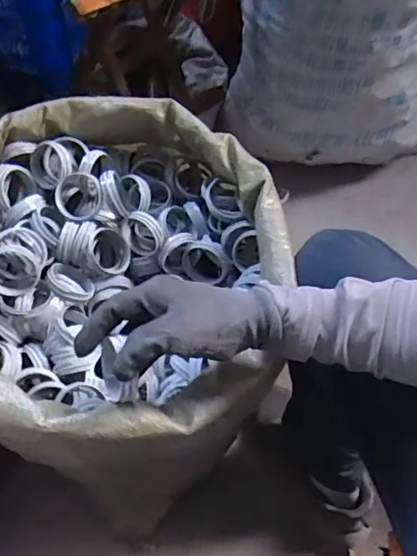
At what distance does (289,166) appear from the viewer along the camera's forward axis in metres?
1.170

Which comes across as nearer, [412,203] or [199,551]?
[199,551]

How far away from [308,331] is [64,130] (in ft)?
1.390

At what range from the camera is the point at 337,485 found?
0.760 meters

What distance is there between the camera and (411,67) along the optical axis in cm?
94.1

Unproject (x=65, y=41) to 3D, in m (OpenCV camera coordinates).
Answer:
(-0.307, -0.509, 1.122)

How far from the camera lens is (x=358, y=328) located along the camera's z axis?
433 mm

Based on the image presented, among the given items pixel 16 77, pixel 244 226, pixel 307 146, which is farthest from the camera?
pixel 16 77

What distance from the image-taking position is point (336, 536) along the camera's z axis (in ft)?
2.631

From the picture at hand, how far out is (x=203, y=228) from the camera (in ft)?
2.243

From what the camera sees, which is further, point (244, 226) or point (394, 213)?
point (394, 213)

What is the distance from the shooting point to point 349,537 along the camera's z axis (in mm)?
785

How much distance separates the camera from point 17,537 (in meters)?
0.789

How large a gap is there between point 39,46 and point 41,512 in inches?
36.68

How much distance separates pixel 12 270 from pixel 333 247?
1.184 feet

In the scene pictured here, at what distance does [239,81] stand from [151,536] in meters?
0.914

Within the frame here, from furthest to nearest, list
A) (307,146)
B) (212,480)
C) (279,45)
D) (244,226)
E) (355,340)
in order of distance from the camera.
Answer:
(307,146)
(279,45)
(212,480)
(244,226)
(355,340)

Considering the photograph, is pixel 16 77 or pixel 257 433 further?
pixel 16 77

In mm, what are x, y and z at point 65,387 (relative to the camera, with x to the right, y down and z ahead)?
(-154, 119, 568)

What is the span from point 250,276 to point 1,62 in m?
0.894

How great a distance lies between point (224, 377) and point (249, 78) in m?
0.819

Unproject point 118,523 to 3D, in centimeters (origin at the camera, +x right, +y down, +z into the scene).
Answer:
(-13.7, 37.5, 80.2)

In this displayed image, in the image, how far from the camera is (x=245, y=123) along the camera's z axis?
1.121m
